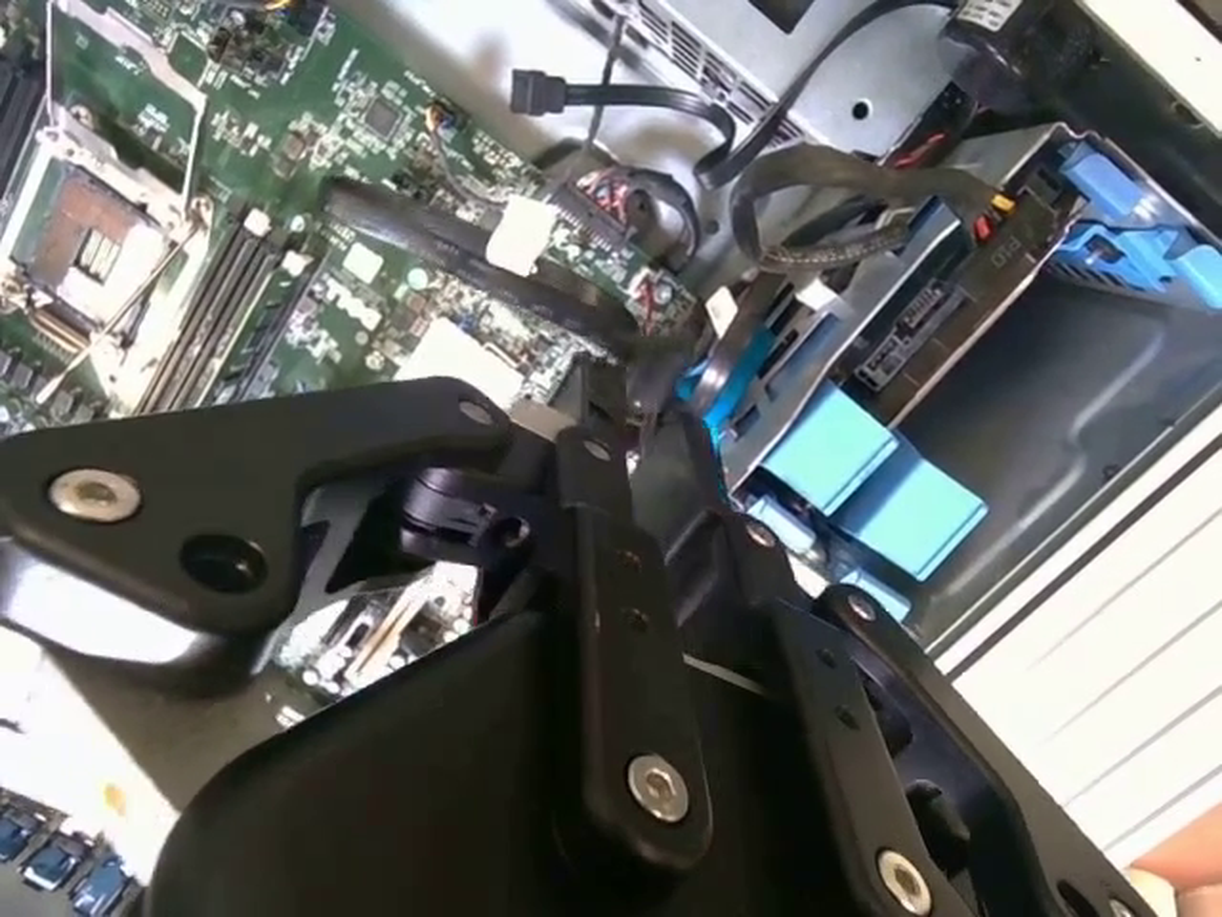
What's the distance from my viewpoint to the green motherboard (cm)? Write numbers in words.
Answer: Thirty-two centimetres
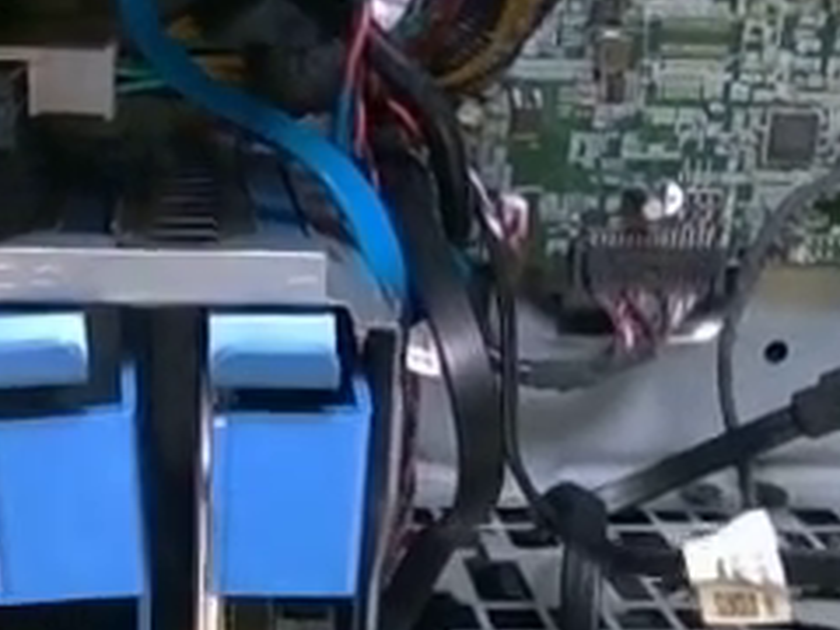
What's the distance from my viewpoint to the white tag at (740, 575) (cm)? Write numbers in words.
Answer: Twenty centimetres
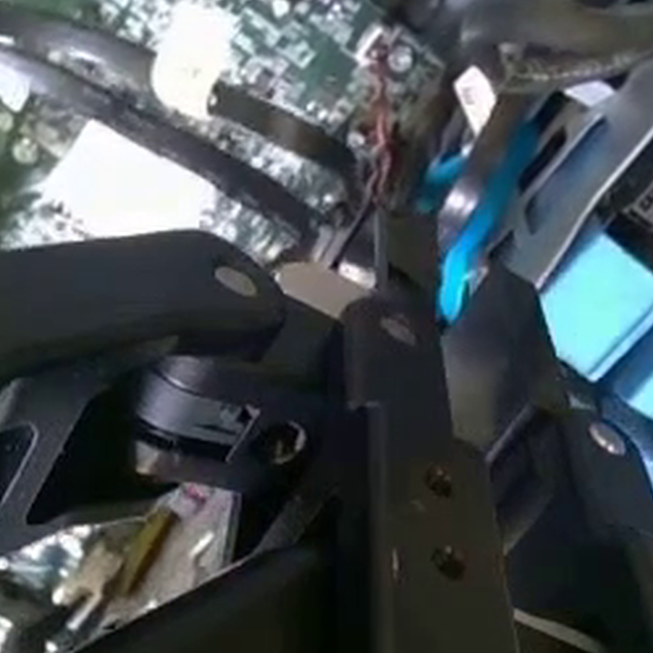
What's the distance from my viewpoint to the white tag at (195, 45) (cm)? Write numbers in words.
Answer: Twenty-one centimetres
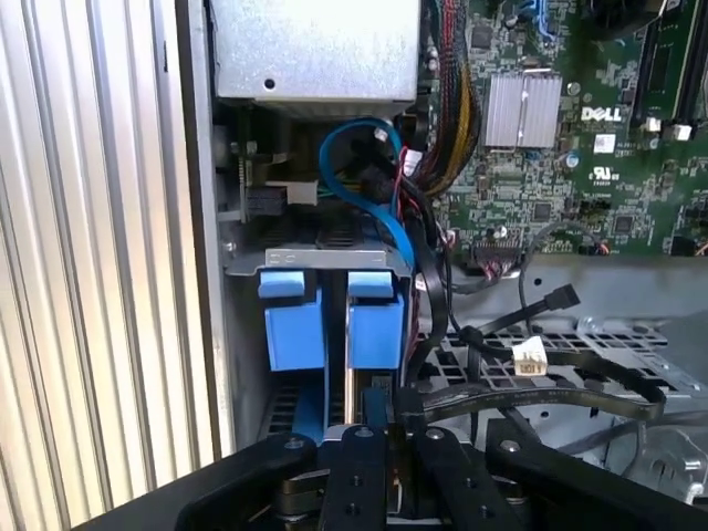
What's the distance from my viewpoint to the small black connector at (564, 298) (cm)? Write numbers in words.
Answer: Twenty-eight centimetres
